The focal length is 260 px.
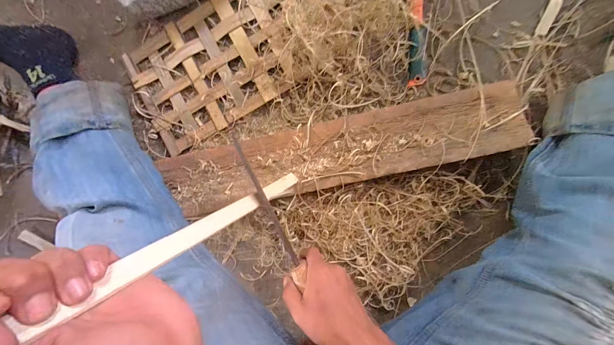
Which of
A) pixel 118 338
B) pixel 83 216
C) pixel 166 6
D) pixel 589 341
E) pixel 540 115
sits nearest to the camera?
pixel 118 338

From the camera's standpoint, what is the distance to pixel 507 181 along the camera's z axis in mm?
450

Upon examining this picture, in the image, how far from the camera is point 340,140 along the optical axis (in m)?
0.440

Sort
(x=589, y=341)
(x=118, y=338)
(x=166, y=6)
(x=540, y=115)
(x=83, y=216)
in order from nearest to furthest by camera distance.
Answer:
(x=118, y=338), (x=589, y=341), (x=83, y=216), (x=540, y=115), (x=166, y=6)

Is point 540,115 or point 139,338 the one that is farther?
point 540,115

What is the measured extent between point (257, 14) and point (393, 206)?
43.0 cm

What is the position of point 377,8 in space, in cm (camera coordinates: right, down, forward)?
(11.5, -26.5, 42.3)

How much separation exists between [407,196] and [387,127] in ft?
0.430

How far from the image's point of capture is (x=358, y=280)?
489 millimetres

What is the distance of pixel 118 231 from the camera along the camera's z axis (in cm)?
35.2

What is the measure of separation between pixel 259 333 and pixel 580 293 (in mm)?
365

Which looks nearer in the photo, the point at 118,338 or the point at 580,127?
the point at 118,338

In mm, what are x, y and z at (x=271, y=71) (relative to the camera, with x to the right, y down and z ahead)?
(-65, -185, 480)

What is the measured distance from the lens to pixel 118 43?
516mm

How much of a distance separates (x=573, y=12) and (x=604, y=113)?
0.675ft

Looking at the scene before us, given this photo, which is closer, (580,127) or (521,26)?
(580,127)

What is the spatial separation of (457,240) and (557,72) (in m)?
0.340

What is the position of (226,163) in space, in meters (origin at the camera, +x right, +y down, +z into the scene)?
(-0.142, -0.016, 0.460)

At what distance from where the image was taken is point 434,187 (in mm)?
467

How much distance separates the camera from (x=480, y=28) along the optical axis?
459mm

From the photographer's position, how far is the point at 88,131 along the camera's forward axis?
419 millimetres

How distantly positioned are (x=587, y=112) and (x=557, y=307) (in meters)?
0.286

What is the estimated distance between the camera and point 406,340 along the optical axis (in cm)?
34.0
